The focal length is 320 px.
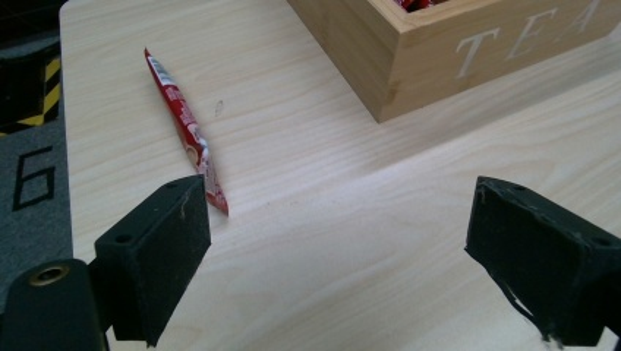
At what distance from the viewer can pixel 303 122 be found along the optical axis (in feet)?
0.765

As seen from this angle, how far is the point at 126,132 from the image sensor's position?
0.769 ft

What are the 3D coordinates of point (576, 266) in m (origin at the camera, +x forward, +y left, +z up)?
(0.063, -0.053, -0.018)

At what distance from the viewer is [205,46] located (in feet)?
0.925

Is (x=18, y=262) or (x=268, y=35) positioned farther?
(x=18, y=262)

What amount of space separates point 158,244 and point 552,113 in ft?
0.886

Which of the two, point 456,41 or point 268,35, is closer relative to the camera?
point 456,41

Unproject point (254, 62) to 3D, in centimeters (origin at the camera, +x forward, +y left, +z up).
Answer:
(26.8, 4.8, 9.6)

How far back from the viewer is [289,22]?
29.5 cm

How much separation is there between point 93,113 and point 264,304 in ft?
0.660

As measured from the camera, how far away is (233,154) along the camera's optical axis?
0.221 metres

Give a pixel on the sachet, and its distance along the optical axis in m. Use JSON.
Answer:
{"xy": [183, 127], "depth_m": 0.209}

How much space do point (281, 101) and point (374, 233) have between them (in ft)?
0.401

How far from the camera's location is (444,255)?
0.180 metres

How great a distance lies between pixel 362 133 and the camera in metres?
0.225

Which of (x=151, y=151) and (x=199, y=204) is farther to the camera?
(x=151, y=151)

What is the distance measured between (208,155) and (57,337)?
0.154 m

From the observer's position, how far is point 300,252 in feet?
0.602
